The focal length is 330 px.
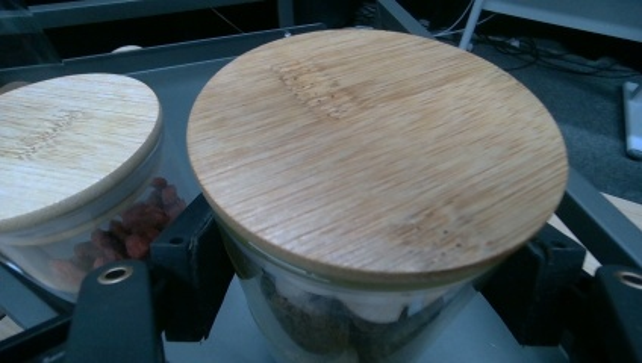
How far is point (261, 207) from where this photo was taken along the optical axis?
0.177 feet

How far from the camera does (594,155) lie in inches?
47.72

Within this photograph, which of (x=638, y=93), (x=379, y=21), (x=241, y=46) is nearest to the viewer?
(x=379, y=21)

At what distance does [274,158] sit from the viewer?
6.1cm

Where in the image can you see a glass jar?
(333, 318)

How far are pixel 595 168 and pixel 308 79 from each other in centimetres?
147.8

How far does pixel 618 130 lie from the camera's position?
1.30 meters

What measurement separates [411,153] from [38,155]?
0.10m

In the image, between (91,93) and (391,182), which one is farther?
(91,93)

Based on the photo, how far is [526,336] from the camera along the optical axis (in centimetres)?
7.2

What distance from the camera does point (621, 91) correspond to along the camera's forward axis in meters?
1.46

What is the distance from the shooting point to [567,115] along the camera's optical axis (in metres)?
1.36

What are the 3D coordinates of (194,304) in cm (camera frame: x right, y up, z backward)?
(-2.7, -2.7, -7.1)

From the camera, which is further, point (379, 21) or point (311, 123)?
point (379, 21)

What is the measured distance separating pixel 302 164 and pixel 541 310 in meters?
0.06

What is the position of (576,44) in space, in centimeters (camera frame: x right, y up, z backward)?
(128.5, 68.8, -164.1)

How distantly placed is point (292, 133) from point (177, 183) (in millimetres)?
73

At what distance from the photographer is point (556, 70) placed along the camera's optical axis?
157.2 cm
